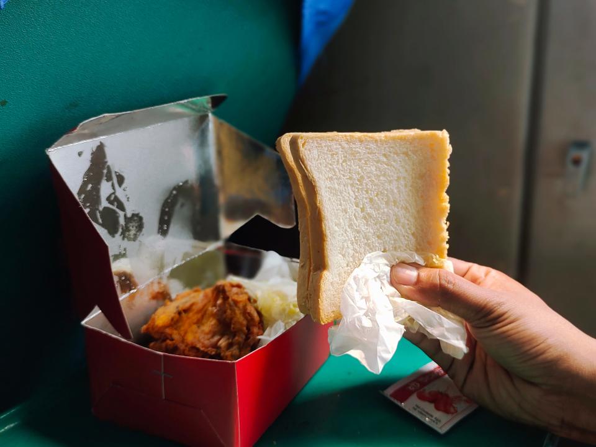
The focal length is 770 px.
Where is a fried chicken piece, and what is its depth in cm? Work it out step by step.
Pixel: (207, 323)
Edges: (141, 329), (261, 318)
Apparent span = sqrt((261 - 141)^2 + (329 - 318)^2) = 121 px
Real span: about 8.6 cm
Depth = focal length * real span / apparent span = 770 * 8.6 / 121 = 54.7 cm
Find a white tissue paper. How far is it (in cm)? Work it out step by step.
Pixel: (388, 313)
Edges: (341, 312), (460, 318)
Apparent span = sqrt((460 - 341)^2 + (318 - 312)^2) = 119 px
Real span: about 8.0 cm
Depth = focal length * real span / apparent span = 770 * 8.0 / 119 = 51.8 cm
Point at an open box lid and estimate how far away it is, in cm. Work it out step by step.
Pixel: (158, 194)
Edges: (65, 236), (266, 147)
Apparent span = sqrt((266 - 65)^2 + (236 - 147)^2) = 220 px
Real span: about 16.4 cm
Depth = focal length * real span / apparent span = 770 * 16.4 / 220 = 57.4 cm
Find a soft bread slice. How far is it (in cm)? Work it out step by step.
Pixel: (369, 202)
Edges: (308, 293), (425, 131)
Apparent span = sqrt((425 - 308)^2 + (293 - 131)^2) = 200 px
Real span: about 13.9 cm
Depth = focal length * real span / apparent span = 770 * 13.9 / 200 = 53.5 cm
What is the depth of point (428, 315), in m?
0.525
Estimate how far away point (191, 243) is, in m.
0.628
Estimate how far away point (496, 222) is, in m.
0.716
